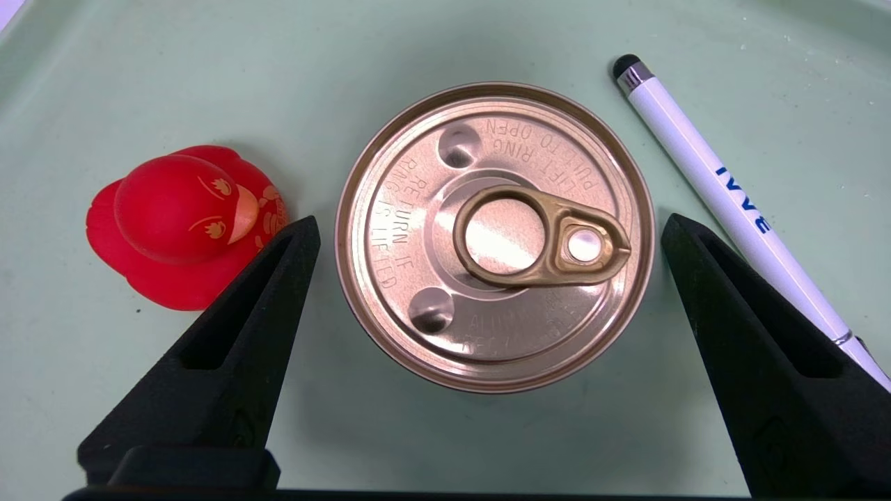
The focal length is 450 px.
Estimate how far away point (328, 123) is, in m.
0.144
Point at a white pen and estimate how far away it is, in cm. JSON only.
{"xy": [715, 185], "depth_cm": 12.4}
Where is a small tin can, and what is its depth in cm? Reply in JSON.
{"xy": [496, 237], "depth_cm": 9.7}
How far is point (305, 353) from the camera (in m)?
0.132
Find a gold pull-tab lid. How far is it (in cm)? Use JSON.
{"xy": [586, 251], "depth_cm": 9.5}
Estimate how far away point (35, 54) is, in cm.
15.7
